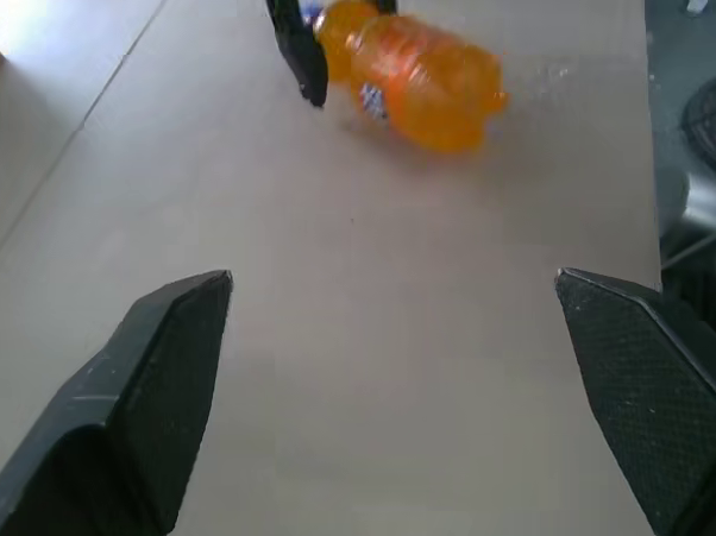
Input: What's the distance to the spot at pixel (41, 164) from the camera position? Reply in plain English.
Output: 12.9 inches from the camera.
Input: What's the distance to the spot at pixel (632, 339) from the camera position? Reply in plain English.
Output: 3.0 inches from the camera.
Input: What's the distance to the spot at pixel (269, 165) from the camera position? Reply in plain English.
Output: 11.9 inches from the camera.
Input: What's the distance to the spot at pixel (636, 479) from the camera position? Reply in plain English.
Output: 3.0 inches from the camera.
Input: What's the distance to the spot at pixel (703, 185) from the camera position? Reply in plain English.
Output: 16.9 inches from the camera.
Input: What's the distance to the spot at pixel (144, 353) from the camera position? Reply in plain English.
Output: 2.5 inches from the camera.
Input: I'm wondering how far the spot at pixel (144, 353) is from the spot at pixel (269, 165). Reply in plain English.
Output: That's roughly 9.9 inches.
